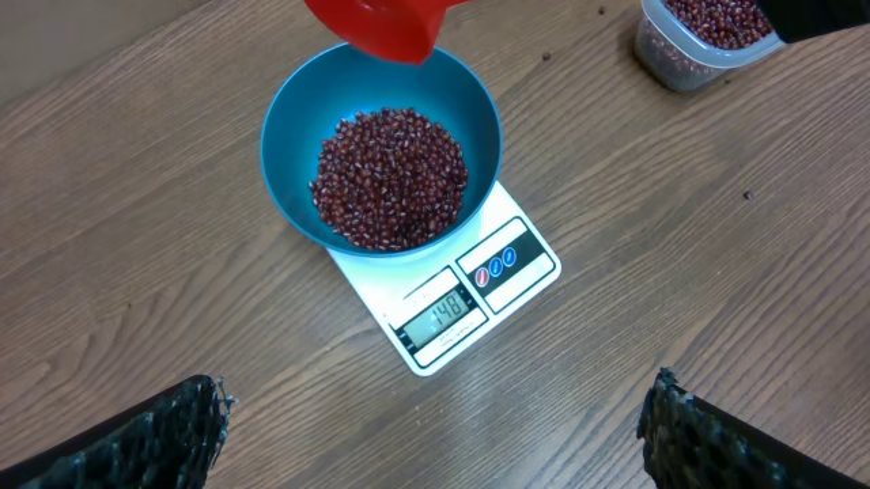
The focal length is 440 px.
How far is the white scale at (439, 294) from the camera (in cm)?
36.5
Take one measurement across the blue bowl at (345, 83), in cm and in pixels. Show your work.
True size ≈ 16.6 cm
Opposite edges: (261, 145), (500, 156)
Size in pixels = √((500 - 261)² + (156 - 145)²) = 239 px
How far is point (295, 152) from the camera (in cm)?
33.9
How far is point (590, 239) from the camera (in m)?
0.392
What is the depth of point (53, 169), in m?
0.406
